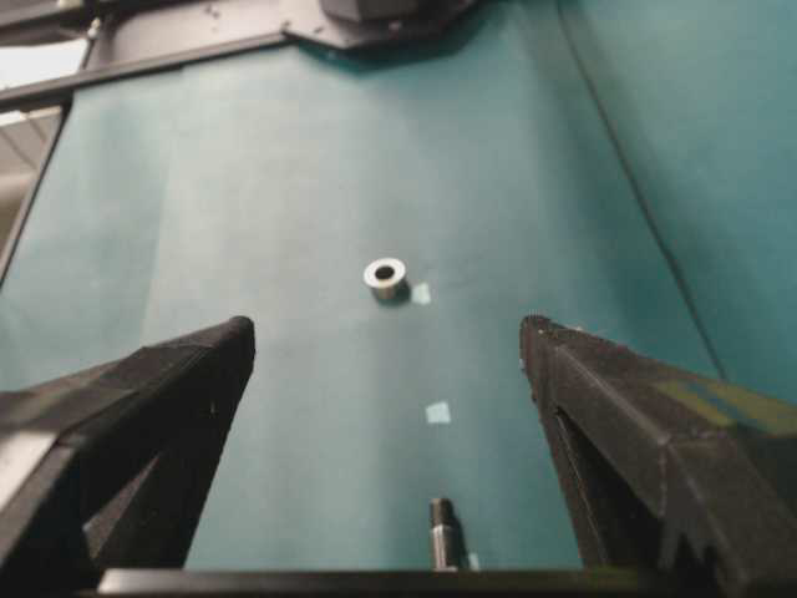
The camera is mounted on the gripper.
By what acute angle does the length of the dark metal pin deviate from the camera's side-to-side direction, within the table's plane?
approximately 88 deg

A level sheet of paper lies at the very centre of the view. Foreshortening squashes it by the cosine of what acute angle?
approximately 44 deg

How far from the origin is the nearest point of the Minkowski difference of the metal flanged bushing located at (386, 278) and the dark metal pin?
approximately 14.5 cm

